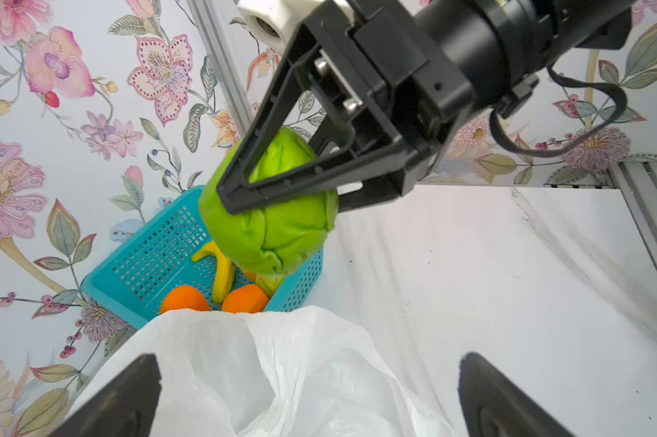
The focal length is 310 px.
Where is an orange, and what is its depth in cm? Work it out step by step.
Location: (183, 297)
Opposite edges: (164, 300), (204, 297)
Size in the image = sqrt((204 - 164)^2 + (300 - 297)^2) = 40 px
True size ≈ 5.9 cm
Distance from the camera = focal length * true size / size in the image = 310 * 5.9 / 40 = 45.7 cm
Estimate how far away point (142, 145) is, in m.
0.59
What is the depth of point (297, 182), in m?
0.13
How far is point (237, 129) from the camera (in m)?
0.81
